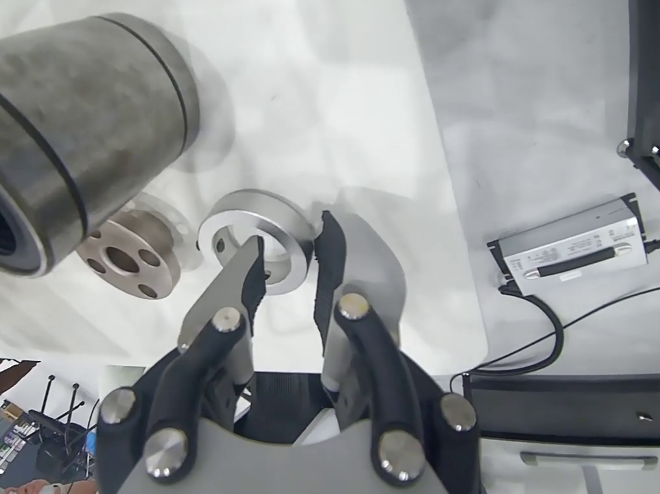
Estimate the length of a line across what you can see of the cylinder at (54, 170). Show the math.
Physical size ≈ 5.1 cm
Edge pixels: (15, 35), (76, 247)
Size in pixels = √((76 − 15)² + (247 − 35)²) = 221 px
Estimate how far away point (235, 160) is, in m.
0.12
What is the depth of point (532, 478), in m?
1.29
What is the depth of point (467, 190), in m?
0.70
